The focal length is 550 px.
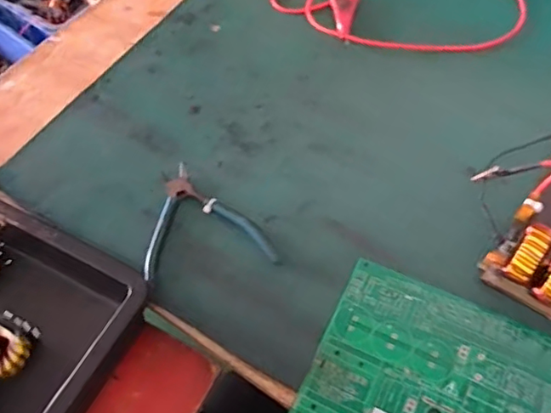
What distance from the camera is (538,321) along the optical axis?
0.482m

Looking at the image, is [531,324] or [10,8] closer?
[531,324]

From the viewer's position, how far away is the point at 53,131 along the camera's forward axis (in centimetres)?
61.5

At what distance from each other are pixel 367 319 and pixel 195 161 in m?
0.242

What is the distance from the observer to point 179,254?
20.48 inches

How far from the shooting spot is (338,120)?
0.608 m

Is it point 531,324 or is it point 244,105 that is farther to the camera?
point 244,105

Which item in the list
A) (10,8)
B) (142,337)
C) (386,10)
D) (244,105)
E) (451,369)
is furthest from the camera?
(10,8)

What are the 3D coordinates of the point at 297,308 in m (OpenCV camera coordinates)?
(0.019, 0.092, 0.490)

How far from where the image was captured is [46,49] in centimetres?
68.1

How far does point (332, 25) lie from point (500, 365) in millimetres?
437

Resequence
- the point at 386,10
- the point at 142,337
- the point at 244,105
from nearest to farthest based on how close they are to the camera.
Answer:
the point at 142,337
the point at 244,105
the point at 386,10

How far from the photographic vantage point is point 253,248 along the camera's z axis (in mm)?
521

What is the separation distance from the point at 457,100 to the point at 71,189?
1.420 ft

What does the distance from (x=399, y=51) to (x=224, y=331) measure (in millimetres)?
401

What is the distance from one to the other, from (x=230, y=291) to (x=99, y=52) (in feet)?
1.220

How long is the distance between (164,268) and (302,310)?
135mm

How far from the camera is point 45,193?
559 mm

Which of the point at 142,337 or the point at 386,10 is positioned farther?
the point at 386,10

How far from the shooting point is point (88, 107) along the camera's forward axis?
2.066 feet

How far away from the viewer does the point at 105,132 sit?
23.76 inches

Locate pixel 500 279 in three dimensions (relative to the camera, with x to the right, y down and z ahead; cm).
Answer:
(20.1, 6.5, 49.3)

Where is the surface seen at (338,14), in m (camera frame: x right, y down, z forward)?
(0.079, -0.239, 0.680)
